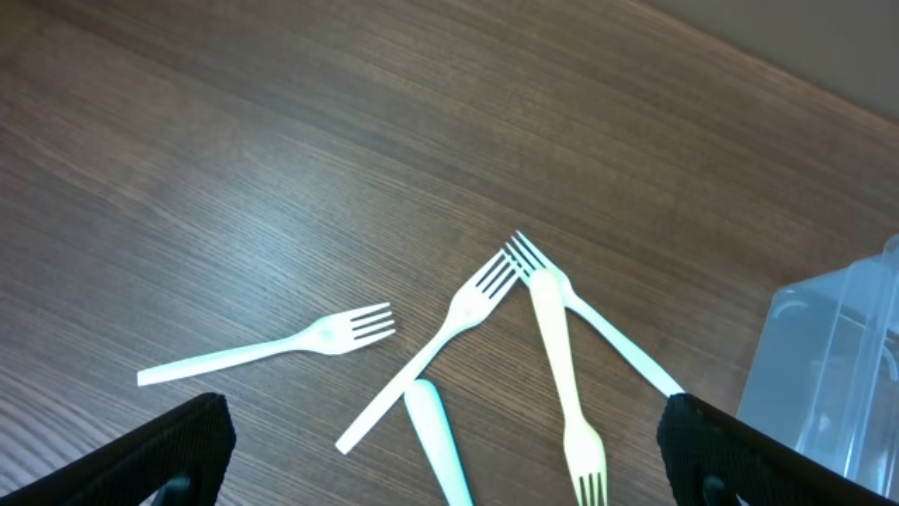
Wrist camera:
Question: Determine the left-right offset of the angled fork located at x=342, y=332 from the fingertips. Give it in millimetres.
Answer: Left by 73 mm.

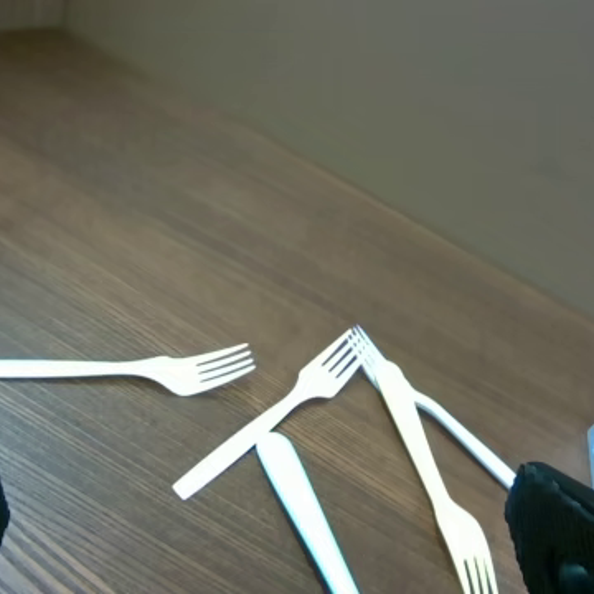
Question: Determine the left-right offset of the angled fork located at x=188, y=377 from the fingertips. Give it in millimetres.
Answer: Left by 42 mm.

